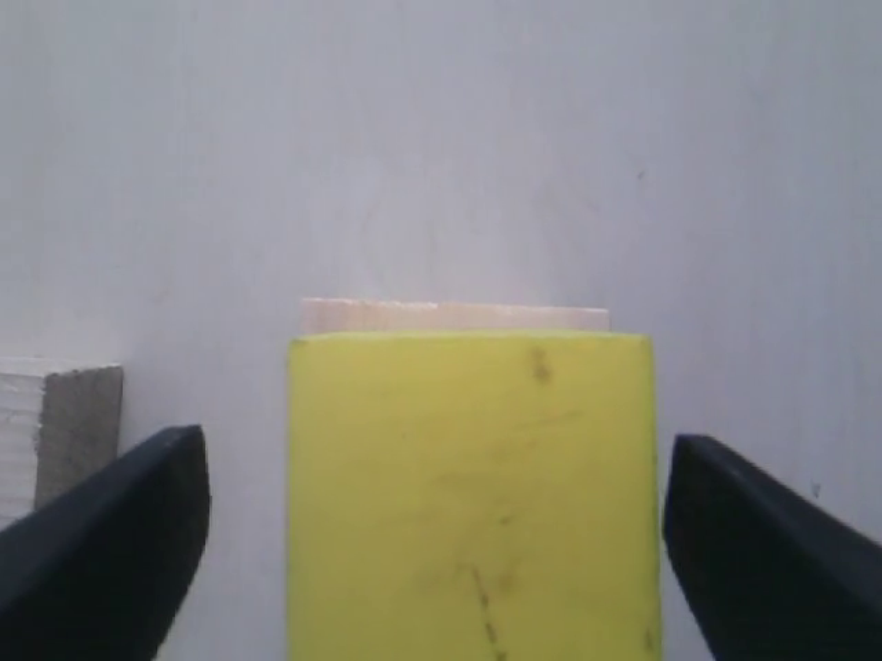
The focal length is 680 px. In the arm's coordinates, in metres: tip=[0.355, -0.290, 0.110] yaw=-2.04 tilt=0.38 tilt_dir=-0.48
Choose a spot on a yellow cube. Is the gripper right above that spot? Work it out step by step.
Yellow cube: at (469, 497)
Going straight down, the gripper lands at: (447, 480)
Offset right in the picture ≈ 0.003 m
Offset up in the picture ≈ 0.000 m
Picture right, in the arm's axes = (cos(yaw), sin(yaw)) = (cos(-2.04), sin(-2.04)) = (-0.452, -0.892)
Picture up, in the arm's axes = (-sin(yaw), cos(yaw)) = (0.892, -0.452)
Move = offset right × picture right + offset up × picture up = 0.003 × (-0.452, -0.892) + 0.000 × (0.892, -0.452) = (-0.001, -0.003) m
Target = tip + move = (0.355, -0.290) + (-0.001, -0.003) = (0.354, -0.293) m
Length of the move = √((-0.001)² + (-0.003)²) = 0.003 m
Lined up (within 0.02 m)? 0.003 < 0.02, so yes
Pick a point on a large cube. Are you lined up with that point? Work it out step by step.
Large cube: at (455, 314)
Going straight down, the gripper lands at: (447, 480)
Offset right in the picture ≈ 0.003 m
Offset up in the picture ≈ 0.030 m
Picture right, in the arm's axes = (cos(yaw), sin(yaw)) = (cos(-2.04), sin(-2.04)) = (-0.452, -0.892)
Picture up, in the arm's axes = (-sin(yaw), cos(yaw)) = (0.892, -0.452)
Move = offset right × picture right + offset up × picture up = 0.003 × (-0.452, -0.892) + 0.030 × (0.892, -0.452) = (0.025, -0.016) m
Target = tip + move = (0.355, -0.290) + (0.025, -0.016) = (0.380, -0.306) m
Length of the move = √(0.025² + (-0.016)²) = 0.030 m
Lined up (within 0.02 m)? 0.030 ≥ 0.02, so no
